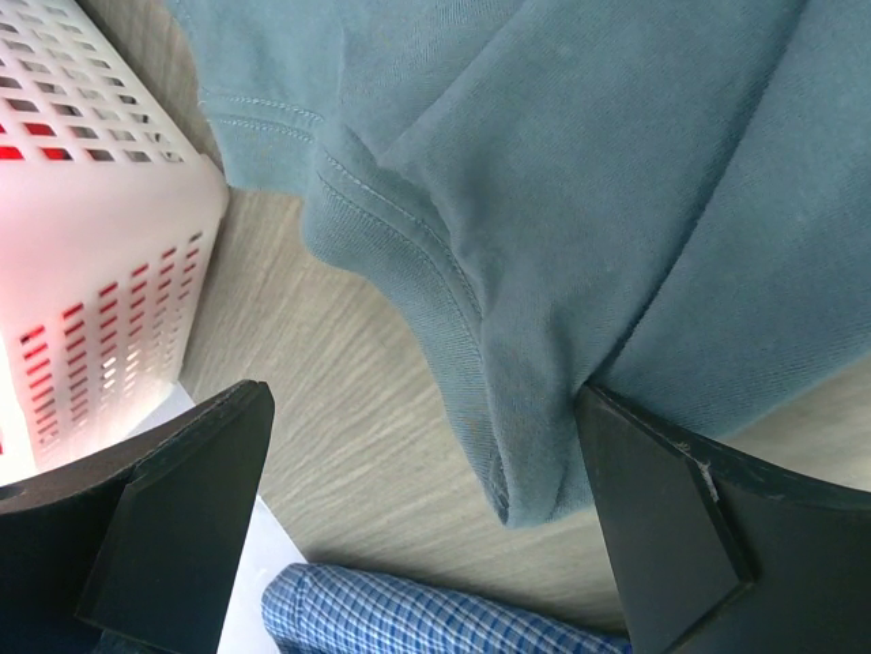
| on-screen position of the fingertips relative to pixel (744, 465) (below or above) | Above. |
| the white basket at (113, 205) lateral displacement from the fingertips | 10.4 cm left. |
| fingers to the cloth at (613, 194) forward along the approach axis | 2.3 cm. |
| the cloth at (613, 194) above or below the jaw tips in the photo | Above. |
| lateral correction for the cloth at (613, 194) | Right. |
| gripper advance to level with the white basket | 6.4 cm. |
